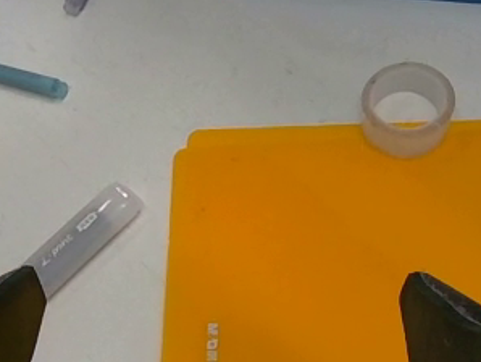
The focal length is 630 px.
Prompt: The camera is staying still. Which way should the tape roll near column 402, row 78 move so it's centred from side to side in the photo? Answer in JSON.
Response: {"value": "left"}

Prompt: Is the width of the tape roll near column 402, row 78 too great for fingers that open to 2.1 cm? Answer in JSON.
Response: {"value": true}

